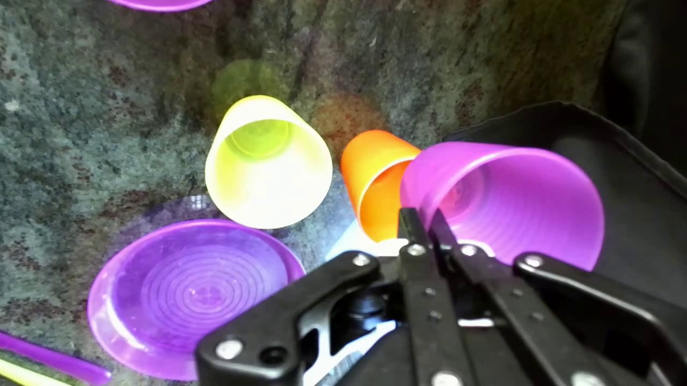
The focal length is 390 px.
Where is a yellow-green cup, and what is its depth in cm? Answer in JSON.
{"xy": [268, 162], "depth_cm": 32.2}
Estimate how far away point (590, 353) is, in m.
0.077
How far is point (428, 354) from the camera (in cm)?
7.5
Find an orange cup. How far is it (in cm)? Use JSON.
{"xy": [378, 156], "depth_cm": 27.8}
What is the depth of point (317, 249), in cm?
38.5
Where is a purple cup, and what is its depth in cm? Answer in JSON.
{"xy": [516, 199], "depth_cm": 20.0}
